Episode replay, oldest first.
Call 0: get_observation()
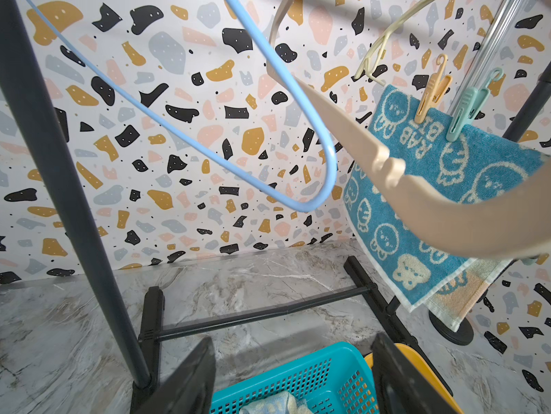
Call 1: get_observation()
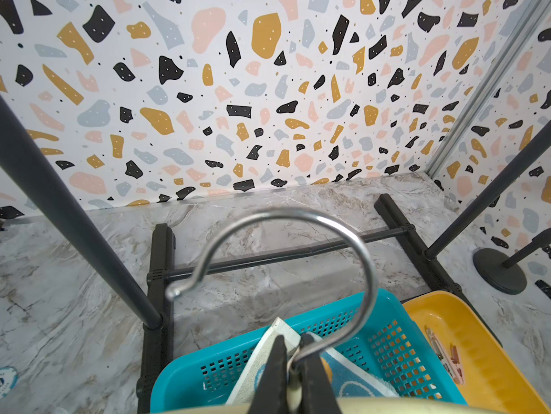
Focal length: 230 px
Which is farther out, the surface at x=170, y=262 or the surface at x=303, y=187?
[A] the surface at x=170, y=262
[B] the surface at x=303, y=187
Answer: B
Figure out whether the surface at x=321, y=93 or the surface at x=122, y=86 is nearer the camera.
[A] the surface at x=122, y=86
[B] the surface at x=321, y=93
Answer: A
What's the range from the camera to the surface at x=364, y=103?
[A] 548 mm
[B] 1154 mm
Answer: A
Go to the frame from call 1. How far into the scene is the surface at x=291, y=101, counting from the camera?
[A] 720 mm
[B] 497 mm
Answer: B
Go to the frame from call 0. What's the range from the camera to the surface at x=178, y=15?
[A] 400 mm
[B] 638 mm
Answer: A
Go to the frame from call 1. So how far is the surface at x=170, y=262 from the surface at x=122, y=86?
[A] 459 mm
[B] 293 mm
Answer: B
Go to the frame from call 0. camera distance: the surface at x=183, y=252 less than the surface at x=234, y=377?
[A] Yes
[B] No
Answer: B
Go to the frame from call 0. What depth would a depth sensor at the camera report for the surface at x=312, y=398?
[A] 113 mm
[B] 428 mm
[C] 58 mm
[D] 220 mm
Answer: B
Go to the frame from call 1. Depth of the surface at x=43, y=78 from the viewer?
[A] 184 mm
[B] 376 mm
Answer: B
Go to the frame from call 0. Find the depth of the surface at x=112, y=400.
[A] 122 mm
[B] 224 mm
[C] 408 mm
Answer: C
